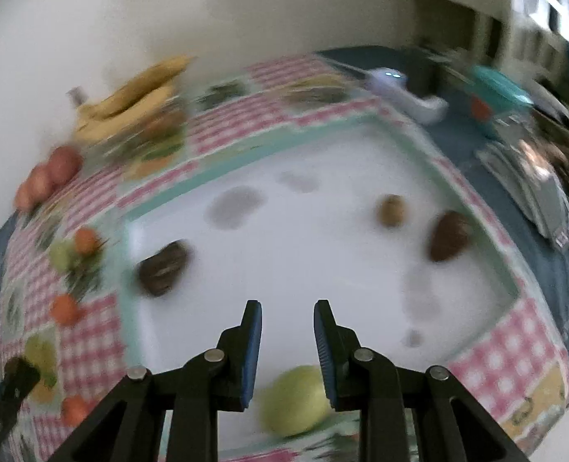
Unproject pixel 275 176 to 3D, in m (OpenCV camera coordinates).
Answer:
(-0.009, -0.056, 0.255)

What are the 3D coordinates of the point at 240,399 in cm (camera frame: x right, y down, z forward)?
(-1.3, 4.9, 6.1)

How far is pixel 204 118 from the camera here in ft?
1.14

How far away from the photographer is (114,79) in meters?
0.34

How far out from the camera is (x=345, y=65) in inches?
14.65

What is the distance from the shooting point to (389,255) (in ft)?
0.63

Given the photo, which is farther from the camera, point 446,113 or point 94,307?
point 446,113

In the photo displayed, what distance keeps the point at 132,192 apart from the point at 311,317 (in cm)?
26.4

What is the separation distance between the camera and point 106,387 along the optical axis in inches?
6.49

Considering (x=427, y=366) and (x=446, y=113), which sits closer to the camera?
(x=427, y=366)

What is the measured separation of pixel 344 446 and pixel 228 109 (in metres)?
0.42

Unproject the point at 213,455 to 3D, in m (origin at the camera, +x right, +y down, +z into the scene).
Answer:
(-0.017, 0.052, 0.040)

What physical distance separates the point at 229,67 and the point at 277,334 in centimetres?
48.2

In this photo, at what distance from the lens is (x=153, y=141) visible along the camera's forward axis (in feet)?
1.12

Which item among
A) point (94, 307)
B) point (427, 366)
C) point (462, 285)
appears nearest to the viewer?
point (427, 366)

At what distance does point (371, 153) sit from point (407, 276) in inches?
5.44

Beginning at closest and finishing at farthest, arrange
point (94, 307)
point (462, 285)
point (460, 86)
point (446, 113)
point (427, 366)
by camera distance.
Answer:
point (427, 366) < point (462, 285) < point (94, 307) < point (446, 113) < point (460, 86)

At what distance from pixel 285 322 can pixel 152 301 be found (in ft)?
0.41

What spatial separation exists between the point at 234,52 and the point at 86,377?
56.2cm

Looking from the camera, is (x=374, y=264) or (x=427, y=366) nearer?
(x=427, y=366)

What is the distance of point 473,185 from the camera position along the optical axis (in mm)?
218

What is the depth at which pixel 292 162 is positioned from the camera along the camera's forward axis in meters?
0.26

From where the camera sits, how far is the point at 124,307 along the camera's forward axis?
0.577ft
